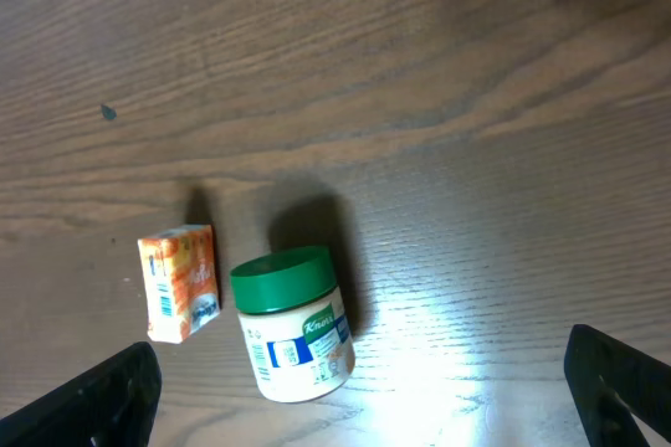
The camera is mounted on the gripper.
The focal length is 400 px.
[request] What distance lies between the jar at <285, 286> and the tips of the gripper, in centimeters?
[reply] 14.1 centimeters
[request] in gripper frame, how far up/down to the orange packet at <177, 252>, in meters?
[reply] 0.062 meters down
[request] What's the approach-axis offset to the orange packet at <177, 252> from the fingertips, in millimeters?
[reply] 169 millimeters
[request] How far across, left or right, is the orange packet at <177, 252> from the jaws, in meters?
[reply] 0.121 meters to the left
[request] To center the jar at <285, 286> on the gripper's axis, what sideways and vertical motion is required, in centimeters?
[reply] 3.9 centimeters to the left and 5.8 centimeters down
